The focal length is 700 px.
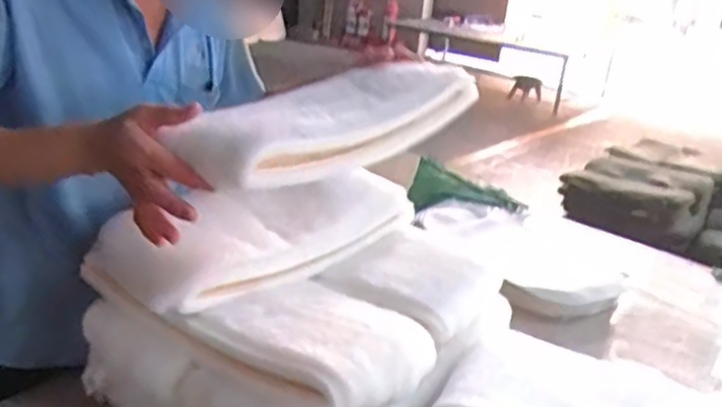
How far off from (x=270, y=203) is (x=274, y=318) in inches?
10.93

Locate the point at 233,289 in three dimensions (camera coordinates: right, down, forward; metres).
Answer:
(-0.158, 0.107, 0.862)

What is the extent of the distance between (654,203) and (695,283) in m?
0.939

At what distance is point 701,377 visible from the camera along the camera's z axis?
1219 millimetres

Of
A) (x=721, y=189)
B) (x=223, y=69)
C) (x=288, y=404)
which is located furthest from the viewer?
(x=721, y=189)

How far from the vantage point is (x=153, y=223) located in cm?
69.2

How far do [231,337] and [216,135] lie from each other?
0.231 meters

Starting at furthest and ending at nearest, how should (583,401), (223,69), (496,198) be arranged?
(496,198) > (223,69) > (583,401)

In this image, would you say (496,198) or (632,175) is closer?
(496,198)

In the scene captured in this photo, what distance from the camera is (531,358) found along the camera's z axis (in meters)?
0.878

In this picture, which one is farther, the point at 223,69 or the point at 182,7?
the point at 223,69

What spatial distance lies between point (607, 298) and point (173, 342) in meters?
0.870

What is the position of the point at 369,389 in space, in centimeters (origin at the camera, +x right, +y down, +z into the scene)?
(0.9, 19.4, 72.9)

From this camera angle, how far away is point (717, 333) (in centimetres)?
131.6

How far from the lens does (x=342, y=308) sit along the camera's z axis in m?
0.860

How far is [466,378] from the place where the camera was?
0.822 m

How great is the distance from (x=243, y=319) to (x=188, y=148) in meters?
0.223

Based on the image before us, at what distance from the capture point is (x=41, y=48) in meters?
0.847

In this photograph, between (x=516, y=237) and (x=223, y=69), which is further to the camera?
(x=516, y=237)

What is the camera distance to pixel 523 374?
829 mm

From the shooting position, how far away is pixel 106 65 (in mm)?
904

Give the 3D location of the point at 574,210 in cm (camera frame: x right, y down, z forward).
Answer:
(77.1, 2.7, 251.7)

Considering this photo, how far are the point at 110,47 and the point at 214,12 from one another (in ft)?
0.636
